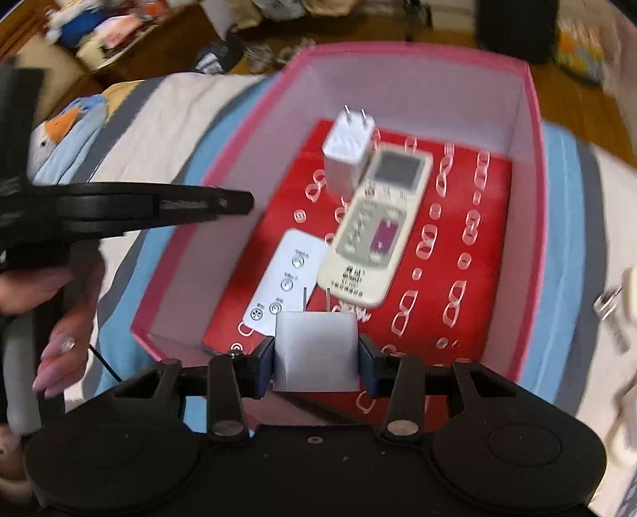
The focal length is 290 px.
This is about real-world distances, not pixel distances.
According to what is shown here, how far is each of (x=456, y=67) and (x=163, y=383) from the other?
27.2cm

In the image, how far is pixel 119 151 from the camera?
1.527ft

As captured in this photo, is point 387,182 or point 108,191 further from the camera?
point 387,182

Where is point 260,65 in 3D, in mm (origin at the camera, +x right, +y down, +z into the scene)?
(-243, -956, 1079)

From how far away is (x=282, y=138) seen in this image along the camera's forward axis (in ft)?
0.822

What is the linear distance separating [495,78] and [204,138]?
0.376 meters

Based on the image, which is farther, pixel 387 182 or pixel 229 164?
pixel 387 182

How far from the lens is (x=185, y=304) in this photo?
7.97 inches

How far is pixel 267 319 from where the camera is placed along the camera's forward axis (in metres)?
0.217

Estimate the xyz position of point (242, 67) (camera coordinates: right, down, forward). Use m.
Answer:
(-0.249, -0.727, 0.824)

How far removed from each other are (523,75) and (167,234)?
1.311 feet

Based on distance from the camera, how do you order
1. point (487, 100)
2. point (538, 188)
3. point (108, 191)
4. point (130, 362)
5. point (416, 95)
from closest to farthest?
point (108, 191) < point (538, 188) < point (487, 100) < point (416, 95) < point (130, 362)

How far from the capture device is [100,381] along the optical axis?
280 mm

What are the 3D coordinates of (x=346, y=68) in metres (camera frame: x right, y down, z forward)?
(0.029, -0.192, 0.225)

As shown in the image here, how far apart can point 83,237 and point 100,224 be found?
11 mm

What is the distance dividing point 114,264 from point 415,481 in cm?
42.1

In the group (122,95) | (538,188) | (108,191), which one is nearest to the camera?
(108,191)

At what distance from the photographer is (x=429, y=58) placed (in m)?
0.179

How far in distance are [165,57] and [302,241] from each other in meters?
1.003

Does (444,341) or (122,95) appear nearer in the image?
(444,341)

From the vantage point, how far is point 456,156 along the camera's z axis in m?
0.234

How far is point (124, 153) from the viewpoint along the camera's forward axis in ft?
1.485

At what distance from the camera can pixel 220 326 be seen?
0.225 meters
